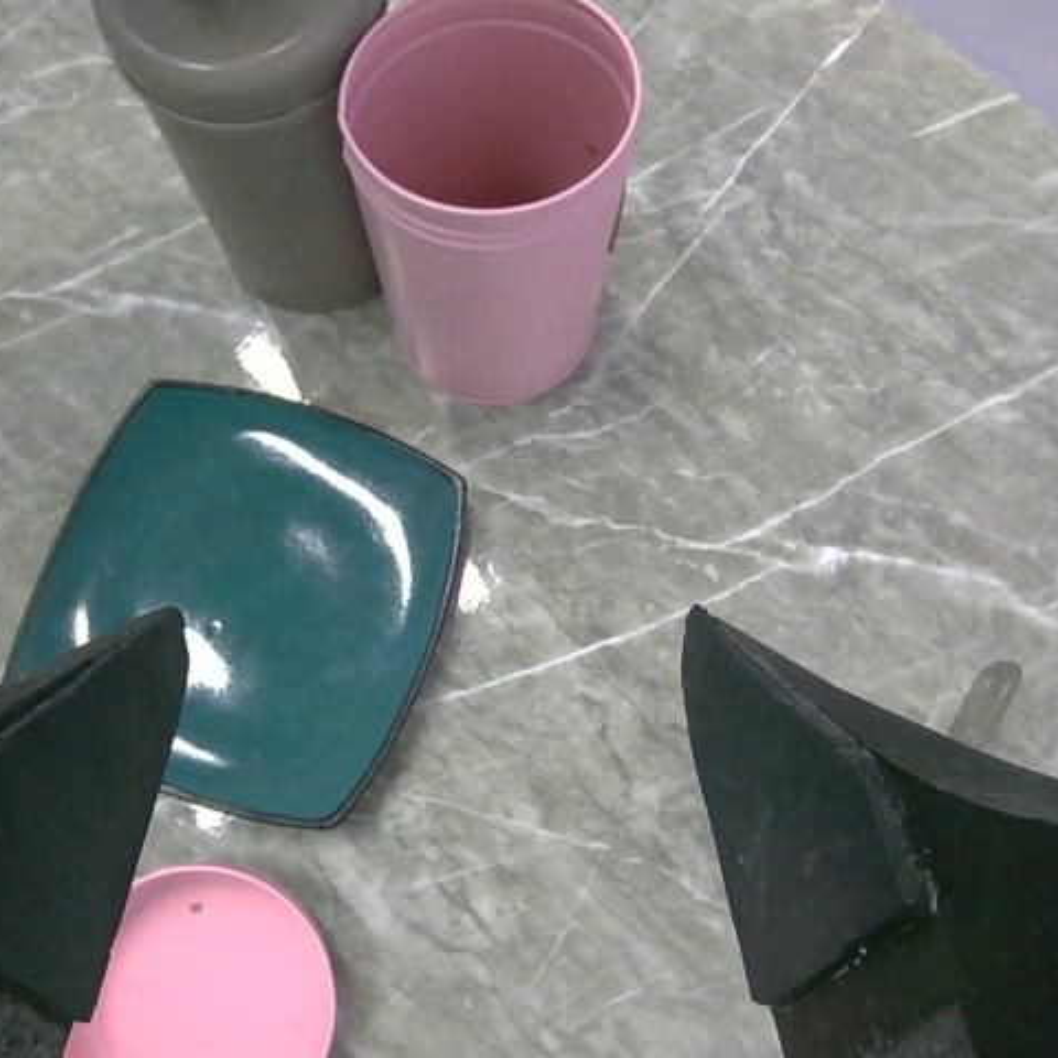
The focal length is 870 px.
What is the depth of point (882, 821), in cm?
7.7
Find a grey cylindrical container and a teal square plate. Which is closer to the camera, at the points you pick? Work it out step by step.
Grey cylindrical container: pixel (234, 78), depth ≈ 30.4 cm
Teal square plate: pixel (298, 534), depth ≈ 40.8 cm
Comparison: 30.4 < 40.8
Answer: grey cylindrical container
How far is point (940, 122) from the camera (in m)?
0.47
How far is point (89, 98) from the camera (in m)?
0.50
